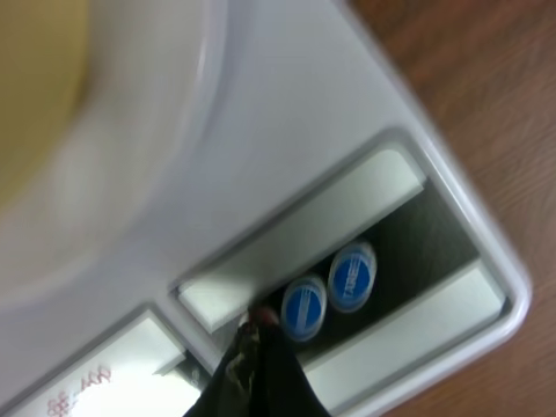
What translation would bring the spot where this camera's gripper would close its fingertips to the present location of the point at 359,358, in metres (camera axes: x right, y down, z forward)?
(0.025, 0.005, 0.003)

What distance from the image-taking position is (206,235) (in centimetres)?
9.2

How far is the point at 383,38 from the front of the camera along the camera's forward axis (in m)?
0.104

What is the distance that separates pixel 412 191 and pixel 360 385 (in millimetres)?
53

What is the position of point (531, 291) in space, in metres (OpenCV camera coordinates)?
(0.072, 0.024, 0.108)

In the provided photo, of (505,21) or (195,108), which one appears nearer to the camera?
(195,108)

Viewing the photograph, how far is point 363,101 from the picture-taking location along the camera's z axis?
0.085 meters

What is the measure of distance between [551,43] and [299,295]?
0.094 meters

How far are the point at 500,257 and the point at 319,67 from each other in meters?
0.063

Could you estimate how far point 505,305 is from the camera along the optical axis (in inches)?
3.71

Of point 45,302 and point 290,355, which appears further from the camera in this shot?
point 45,302

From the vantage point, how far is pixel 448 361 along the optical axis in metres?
0.098

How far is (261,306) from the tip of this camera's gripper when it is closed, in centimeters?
0.9

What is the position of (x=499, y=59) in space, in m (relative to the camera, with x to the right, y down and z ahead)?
(0.059, -0.040, 0.102)

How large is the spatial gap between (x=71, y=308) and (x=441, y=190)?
9.8 cm

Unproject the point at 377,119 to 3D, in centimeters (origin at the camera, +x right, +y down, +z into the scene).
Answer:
(2.2, -2.0, 8.6)

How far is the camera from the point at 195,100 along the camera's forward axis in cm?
7.9

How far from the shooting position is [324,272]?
0.093 metres

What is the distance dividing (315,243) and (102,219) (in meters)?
0.049

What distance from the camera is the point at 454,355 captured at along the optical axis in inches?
3.83

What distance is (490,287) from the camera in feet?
0.305

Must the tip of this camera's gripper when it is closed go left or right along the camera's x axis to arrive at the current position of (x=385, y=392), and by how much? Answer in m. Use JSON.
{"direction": "right", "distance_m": 0.032}

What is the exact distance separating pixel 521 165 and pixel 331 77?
61mm
